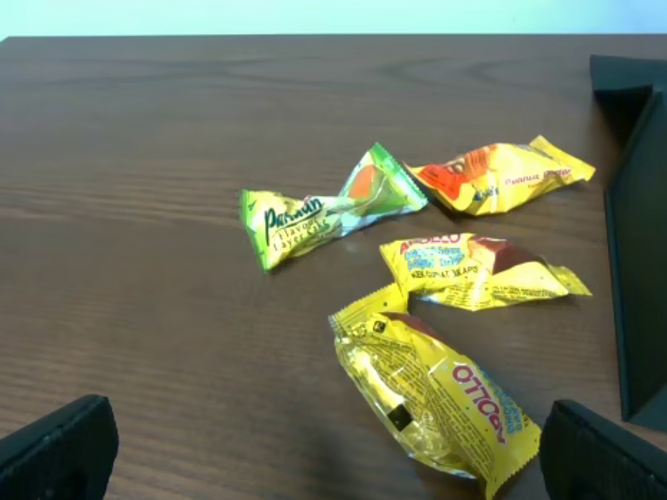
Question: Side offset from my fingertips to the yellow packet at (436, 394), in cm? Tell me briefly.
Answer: 5.1 centimeters to the right or so.

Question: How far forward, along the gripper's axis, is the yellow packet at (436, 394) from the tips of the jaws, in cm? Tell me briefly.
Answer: 8.9 centimeters.

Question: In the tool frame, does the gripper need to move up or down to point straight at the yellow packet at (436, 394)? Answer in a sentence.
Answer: Move the gripper down.

